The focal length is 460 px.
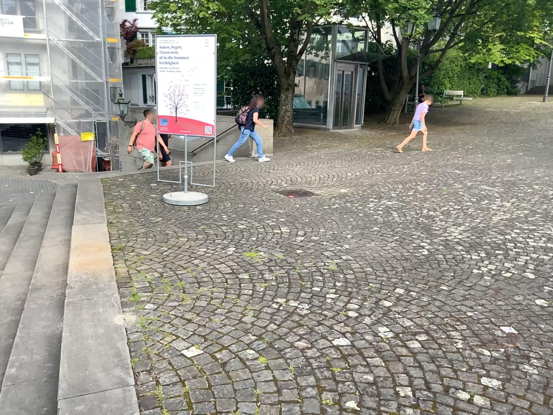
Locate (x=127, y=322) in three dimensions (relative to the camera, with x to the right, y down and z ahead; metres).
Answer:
(-0.94, 0.75, 3.01)

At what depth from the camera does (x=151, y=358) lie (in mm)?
2598

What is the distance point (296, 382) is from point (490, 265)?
2.64m

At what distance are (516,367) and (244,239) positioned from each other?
288 centimetres

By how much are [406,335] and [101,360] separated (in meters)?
1.86

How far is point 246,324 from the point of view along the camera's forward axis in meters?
3.06

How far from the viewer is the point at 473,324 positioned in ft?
10.3

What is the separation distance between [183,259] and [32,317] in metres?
1.33

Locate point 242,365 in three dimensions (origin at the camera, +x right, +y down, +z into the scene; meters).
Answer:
(-0.17, 0.88, 2.59)

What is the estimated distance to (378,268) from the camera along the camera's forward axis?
422 centimetres

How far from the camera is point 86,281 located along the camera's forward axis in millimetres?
3633

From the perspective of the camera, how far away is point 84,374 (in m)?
2.41

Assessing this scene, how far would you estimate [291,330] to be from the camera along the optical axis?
2994 millimetres

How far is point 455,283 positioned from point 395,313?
882mm

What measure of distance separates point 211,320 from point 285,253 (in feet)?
5.15

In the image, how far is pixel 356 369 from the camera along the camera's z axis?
256 cm

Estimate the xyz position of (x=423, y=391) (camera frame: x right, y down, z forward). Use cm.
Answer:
(78, 95, 238)

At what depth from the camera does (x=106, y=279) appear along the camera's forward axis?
3.71 m
